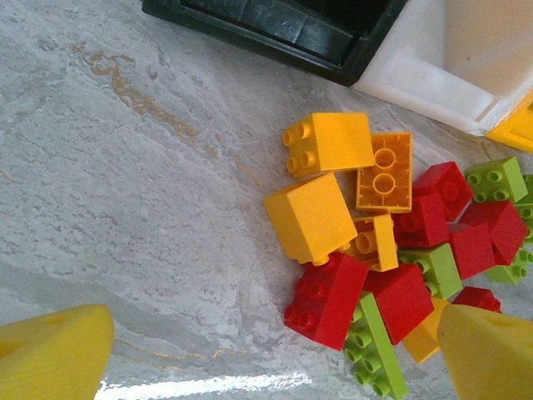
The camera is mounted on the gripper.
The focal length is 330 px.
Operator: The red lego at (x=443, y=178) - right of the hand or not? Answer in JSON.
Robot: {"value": true}
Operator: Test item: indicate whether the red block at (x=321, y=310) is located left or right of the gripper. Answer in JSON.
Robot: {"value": "right"}
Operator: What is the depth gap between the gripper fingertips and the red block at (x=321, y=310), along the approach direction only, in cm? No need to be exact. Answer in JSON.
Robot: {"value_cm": 6}
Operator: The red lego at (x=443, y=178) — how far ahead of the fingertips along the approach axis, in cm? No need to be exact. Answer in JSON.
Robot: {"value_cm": 15}
